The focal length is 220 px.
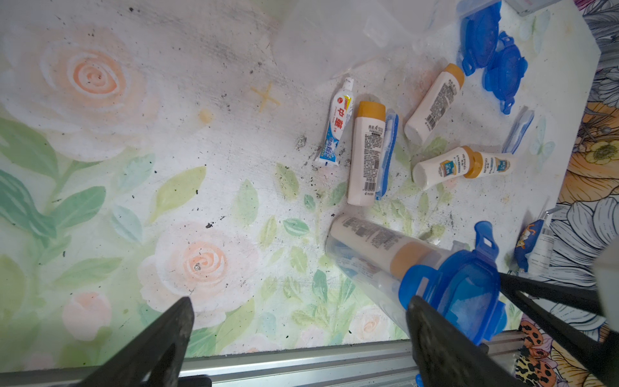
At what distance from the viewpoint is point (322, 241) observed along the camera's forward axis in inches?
10.98

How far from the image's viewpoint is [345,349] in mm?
322

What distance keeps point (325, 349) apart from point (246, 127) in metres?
0.300

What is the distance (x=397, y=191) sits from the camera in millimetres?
323

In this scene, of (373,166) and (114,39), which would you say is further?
(373,166)

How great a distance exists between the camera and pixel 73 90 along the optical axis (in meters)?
0.166

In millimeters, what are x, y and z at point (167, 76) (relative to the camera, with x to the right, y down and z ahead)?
(-118, -91, 189)

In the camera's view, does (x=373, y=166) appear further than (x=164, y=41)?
Yes

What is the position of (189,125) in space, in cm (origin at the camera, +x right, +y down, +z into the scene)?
(-10.5, -5.4, 20.1)

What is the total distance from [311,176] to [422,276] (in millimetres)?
147

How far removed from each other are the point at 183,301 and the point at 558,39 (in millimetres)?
770

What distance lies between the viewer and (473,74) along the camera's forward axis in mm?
359

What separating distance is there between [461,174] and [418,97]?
139mm

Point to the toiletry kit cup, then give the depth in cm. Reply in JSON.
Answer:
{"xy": [366, 254], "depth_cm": 21.3}

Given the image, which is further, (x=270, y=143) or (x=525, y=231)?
(x=525, y=231)

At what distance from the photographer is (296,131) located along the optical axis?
0.803 ft

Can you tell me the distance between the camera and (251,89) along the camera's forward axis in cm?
22.0

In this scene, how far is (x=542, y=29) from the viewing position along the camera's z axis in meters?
0.426
